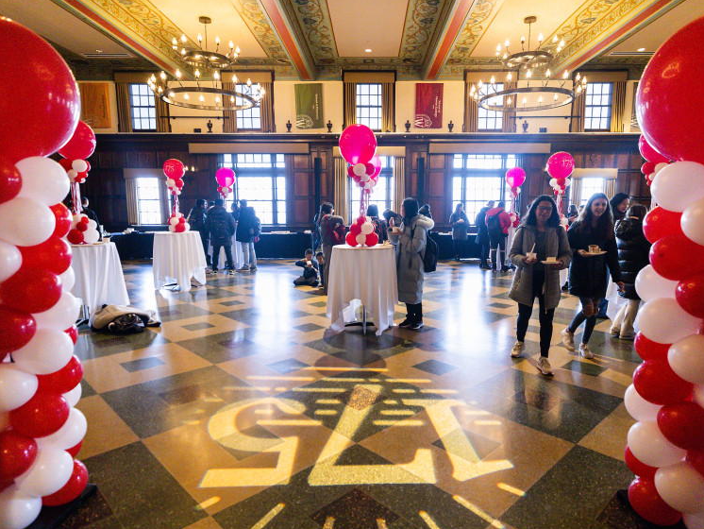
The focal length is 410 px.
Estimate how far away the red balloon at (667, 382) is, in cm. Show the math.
Edges: (633, 383), (692, 383)
Real size ≈ 23.0 cm
Size in the image = 692 − 633 = 59 px
Depth = focal length × real size / size in the image = 410 × 23.0 / 59 = 159.8 cm
